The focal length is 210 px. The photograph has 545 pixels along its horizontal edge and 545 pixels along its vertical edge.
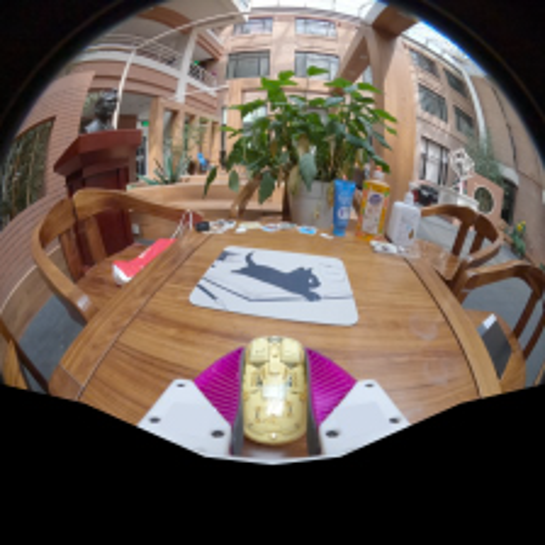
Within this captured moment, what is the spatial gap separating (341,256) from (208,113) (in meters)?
7.74

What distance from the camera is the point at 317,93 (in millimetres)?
3657

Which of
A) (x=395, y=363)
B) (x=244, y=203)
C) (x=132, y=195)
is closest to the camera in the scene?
(x=395, y=363)

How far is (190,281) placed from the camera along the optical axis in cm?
35.8

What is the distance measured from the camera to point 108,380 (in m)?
0.16

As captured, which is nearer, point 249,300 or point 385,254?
point 249,300

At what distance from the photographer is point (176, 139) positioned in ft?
15.42

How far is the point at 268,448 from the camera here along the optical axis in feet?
0.45

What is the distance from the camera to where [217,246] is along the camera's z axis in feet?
1.58

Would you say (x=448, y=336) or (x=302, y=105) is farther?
(x=302, y=105)

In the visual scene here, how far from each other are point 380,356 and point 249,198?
1032 millimetres

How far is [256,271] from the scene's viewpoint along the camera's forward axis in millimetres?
394

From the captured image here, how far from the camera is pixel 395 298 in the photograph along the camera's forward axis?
341 mm

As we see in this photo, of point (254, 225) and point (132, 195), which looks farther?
point (132, 195)

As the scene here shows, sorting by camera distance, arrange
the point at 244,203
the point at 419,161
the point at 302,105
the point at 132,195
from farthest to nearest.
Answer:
the point at 419,161
the point at 244,203
the point at 132,195
the point at 302,105

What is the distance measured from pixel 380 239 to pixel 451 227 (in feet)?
13.59

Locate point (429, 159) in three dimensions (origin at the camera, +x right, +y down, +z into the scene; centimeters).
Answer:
(598.2, -429.6, 549.6)

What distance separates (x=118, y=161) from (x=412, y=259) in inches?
71.50

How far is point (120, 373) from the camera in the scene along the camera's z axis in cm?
17.9

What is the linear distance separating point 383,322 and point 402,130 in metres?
1.71

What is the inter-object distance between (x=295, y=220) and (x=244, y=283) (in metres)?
0.75

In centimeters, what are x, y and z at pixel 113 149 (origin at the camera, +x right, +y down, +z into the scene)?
(-109.7, -83.9, 93.5)

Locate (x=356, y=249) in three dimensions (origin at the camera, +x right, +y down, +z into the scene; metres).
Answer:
(0.214, -0.058, 0.516)
